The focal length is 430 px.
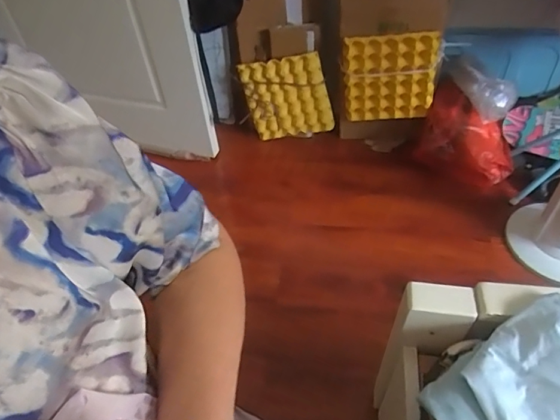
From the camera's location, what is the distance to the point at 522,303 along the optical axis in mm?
616

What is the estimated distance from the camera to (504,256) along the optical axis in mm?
1275

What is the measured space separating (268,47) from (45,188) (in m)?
1.34

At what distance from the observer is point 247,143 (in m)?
1.68

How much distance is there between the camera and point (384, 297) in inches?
45.46

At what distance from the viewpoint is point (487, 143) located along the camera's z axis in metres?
1.34

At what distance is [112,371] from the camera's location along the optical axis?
0.28 meters

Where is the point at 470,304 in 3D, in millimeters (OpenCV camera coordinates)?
(279, 138, 633)

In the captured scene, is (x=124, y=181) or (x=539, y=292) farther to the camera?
(x=539, y=292)

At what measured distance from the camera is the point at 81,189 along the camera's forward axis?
0.25 meters

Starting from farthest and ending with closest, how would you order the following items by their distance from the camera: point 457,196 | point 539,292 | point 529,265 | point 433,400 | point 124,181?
1. point 457,196
2. point 529,265
3. point 539,292
4. point 433,400
5. point 124,181

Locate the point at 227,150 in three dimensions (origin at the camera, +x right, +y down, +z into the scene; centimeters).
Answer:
(-20.3, -22.9, 166.2)

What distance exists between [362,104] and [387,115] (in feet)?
0.31

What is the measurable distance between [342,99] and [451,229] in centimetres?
57.3

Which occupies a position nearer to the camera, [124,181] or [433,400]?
[124,181]

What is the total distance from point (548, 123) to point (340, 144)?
676 millimetres

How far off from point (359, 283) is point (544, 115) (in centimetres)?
82.4

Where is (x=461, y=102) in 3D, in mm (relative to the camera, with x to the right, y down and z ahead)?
(616, -366, 1468)

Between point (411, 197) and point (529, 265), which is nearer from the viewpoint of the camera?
point (529, 265)

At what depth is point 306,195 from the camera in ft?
4.88

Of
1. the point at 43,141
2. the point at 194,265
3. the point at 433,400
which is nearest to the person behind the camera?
the point at 43,141

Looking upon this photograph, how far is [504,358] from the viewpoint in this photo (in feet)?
1.89

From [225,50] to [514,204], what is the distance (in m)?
1.11
